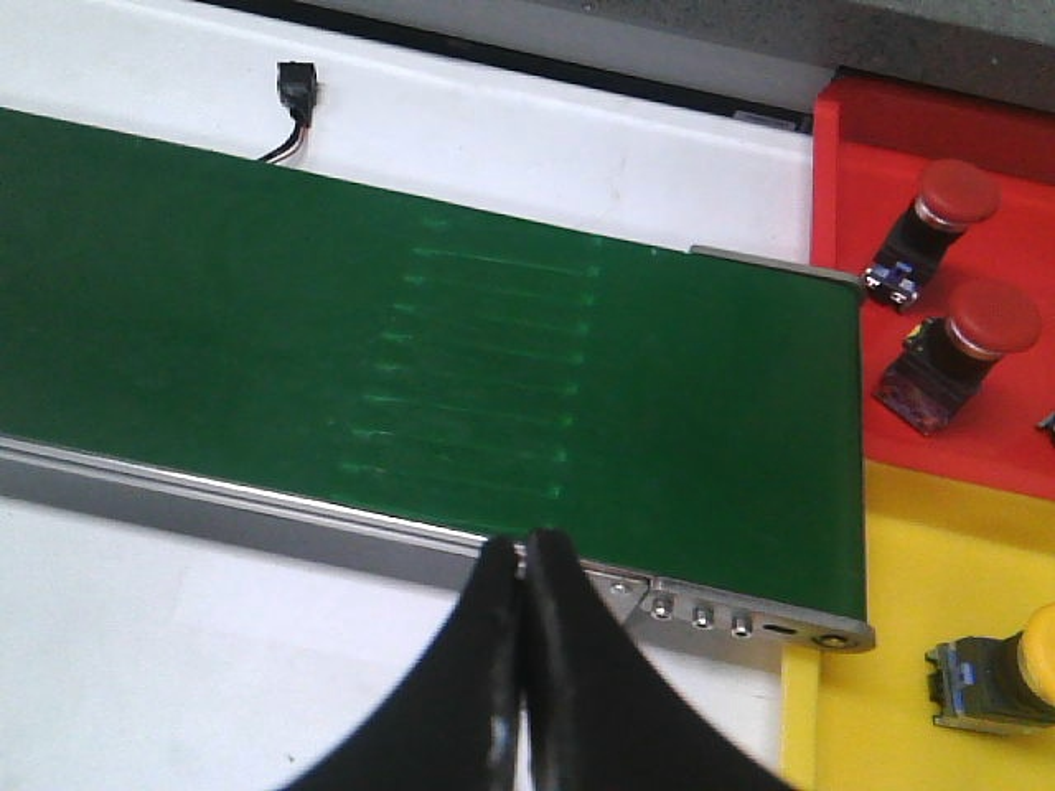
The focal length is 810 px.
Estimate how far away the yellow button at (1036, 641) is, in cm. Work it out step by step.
Real size ≈ 2.6 cm
Endpoints: (1036, 612), (1036, 692)
Apparent size = 692 − 612 = 80 px
Depth = focal length × real size / apparent size = 810 × 2.6 / 80 = 26.3 cm
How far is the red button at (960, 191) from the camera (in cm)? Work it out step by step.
Real size ≈ 3.6 cm
Endpoints: (920, 191), (998, 191)
Apparent size = 998 − 920 = 78 px
Depth = focal length × real size / apparent size = 810 × 3.6 / 78 = 37.4 cm
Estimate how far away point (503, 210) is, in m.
0.453
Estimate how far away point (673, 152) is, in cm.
48.5
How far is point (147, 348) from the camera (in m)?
0.312
